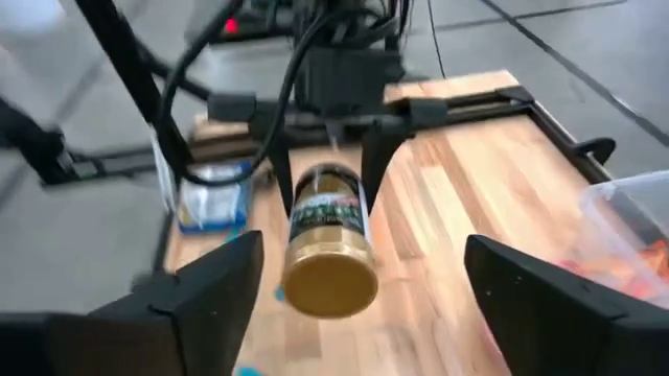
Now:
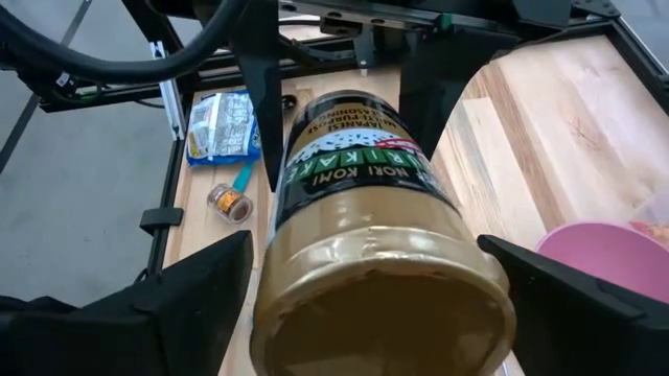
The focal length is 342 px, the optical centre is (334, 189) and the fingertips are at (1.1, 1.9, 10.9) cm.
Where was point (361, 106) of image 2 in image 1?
[332, 176]
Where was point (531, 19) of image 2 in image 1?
[420, 121]
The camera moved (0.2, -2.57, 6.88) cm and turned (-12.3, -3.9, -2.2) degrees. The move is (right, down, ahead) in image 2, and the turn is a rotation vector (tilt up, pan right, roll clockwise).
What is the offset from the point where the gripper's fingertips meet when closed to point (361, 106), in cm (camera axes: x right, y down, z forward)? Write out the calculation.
Same point in image 1: (332, 176)
Lens distortion: small
With the camera's turn undone = (332, 176) rotated by (12.3, 3.9, 2.2) degrees = (358, 101)
Shift in y = 101 − 106 = -5 px, too small to triangulate
Depth ≈ 13.1 cm
Right of the camera = (x − centre x) × depth / focal length = (361 − 334) × 13.1 / 342 = 1.0 cm
Down from the camera = (y − centre y) × depth / focal length = (106 − 189) × 13.1 / 342 = -3.2 cm
Offset = (right, down, depth) − fingertips = (1.0, -3.2, 13.1) − (1.1, 1.9, 10.9) = (-0.1, -5.1, 2.2) cm
Would the fingertips close on that exact spot? no
